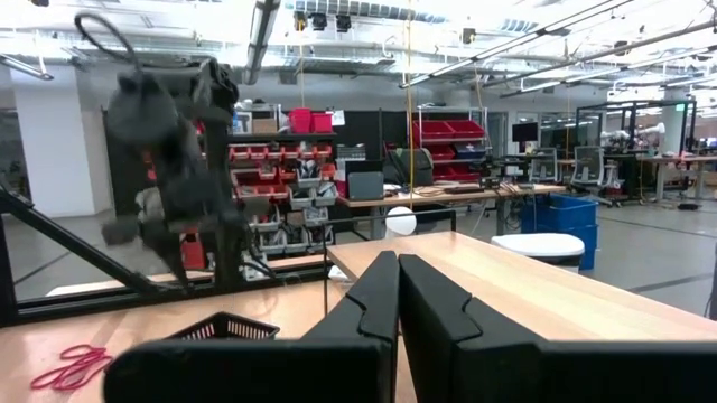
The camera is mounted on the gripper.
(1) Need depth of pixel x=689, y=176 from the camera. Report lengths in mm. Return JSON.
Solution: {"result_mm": 4892}
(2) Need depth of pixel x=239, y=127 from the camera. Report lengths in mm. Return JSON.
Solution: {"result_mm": 2240}
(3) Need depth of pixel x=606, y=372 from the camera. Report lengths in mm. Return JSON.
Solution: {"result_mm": 34}
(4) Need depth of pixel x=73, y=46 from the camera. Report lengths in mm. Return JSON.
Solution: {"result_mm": 4012}
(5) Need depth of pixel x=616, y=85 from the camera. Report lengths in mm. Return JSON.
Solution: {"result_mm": 5114}
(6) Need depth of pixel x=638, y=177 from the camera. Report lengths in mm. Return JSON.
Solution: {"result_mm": 4993}
